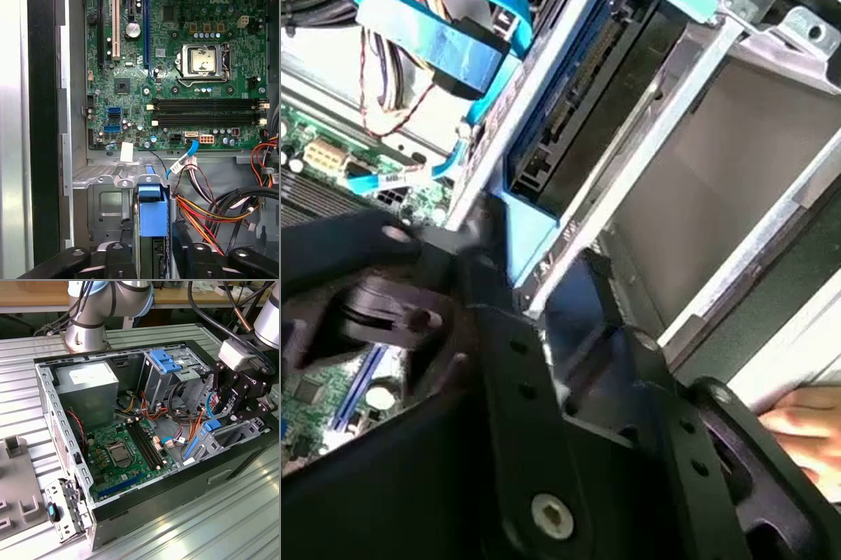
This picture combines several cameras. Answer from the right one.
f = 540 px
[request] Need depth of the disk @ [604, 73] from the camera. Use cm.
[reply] approximately 15.4 cm
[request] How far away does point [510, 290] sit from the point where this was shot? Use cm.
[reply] approximately 11.1 cm
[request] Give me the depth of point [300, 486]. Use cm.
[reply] approximately 5.9 cm
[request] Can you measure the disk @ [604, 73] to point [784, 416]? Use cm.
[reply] approximately 34.6 cm
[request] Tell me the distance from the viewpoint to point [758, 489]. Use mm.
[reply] approximately 105 mm
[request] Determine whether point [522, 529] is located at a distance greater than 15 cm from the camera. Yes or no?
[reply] no
